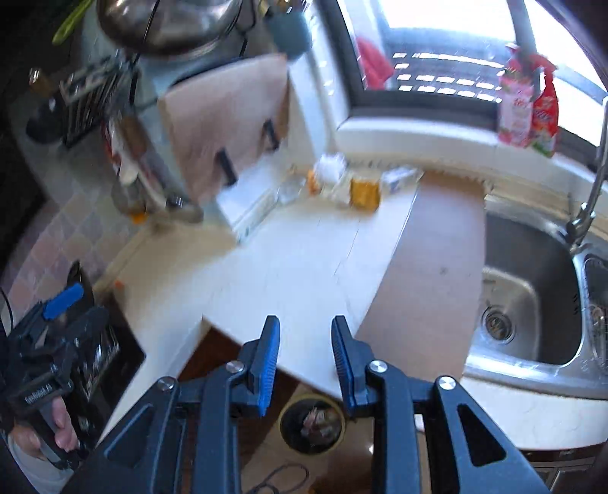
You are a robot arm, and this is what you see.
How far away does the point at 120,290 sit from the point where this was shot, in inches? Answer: about 23.9 in
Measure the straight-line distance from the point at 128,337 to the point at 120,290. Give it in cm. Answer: about 26.3 cm
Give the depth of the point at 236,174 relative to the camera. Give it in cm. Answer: about 42.6 cm
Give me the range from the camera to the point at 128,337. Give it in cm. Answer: about 44.3 cm
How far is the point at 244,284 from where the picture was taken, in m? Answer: about 0.448 m
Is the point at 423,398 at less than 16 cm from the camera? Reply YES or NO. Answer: YES
